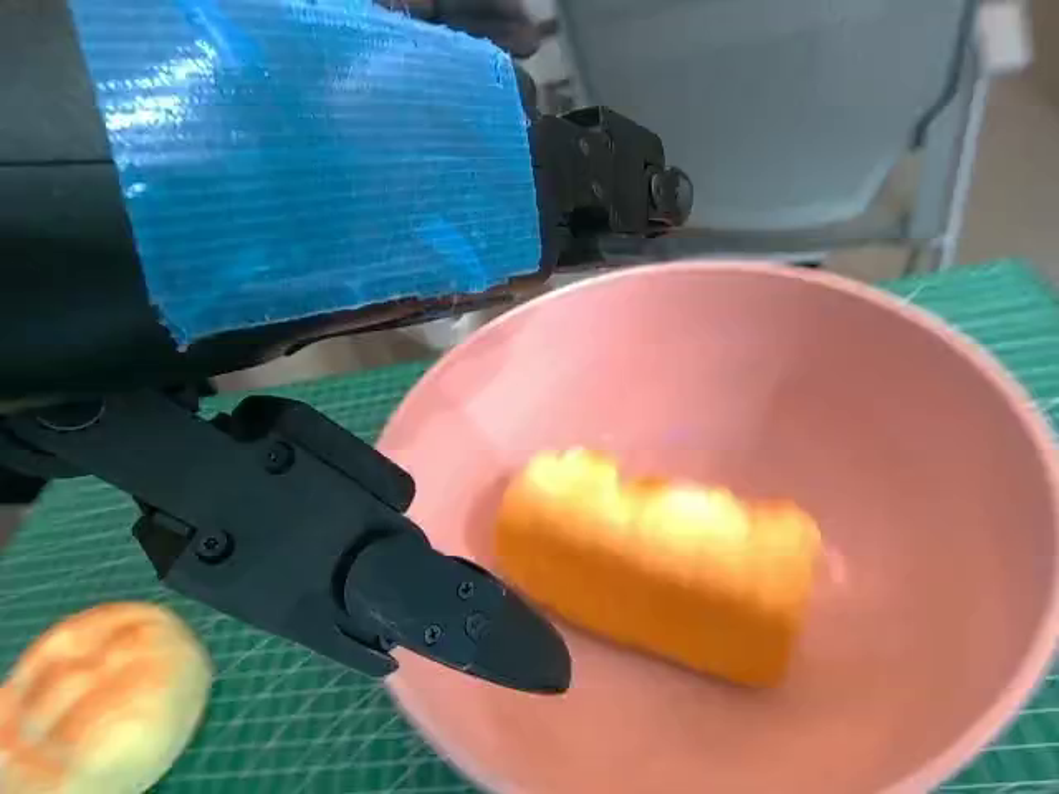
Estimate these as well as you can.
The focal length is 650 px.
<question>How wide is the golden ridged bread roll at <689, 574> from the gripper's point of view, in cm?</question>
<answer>~5.8 cm</answer>
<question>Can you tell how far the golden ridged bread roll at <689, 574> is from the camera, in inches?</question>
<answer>~8.4 in</answer>
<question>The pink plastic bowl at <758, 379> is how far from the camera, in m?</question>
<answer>~0.258 m</answer>
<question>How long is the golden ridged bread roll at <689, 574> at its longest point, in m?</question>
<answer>~0.109 m</answer>
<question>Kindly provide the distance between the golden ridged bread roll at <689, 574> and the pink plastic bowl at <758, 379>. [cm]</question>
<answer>~8.9 cm</answer>
